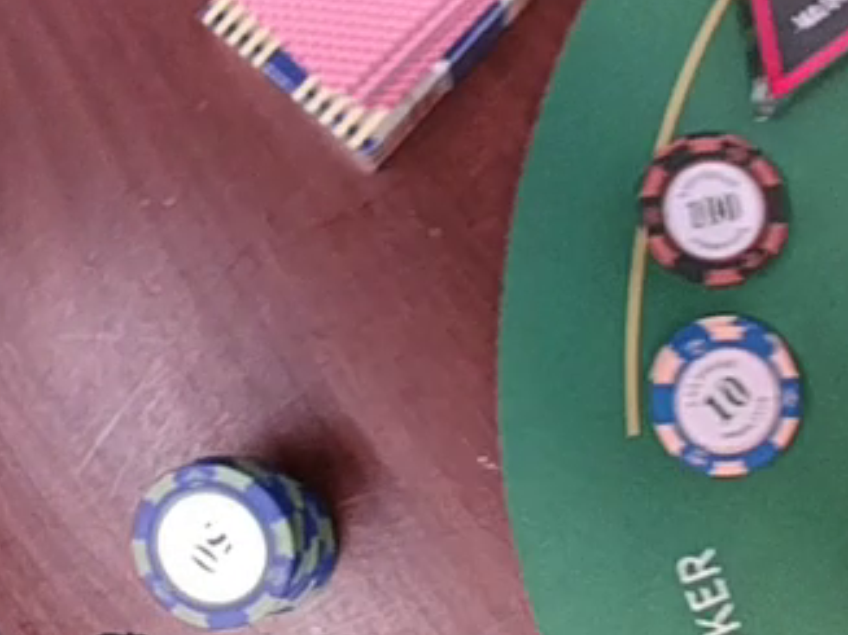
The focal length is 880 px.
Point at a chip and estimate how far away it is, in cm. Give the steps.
Pixel: (724, 387)
Endpoints: (720, 317), (732, 475)
Size in the image = √((732 - 720)² + (475 - 317)²) = 158 px
True size ≈ 4.2 cm
Depth = focal length · true size / size in the image = 880 · 4.2 / 158 = 23.4 cm
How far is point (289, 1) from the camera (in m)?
0.213
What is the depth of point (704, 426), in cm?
22.3
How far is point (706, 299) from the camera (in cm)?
23.8
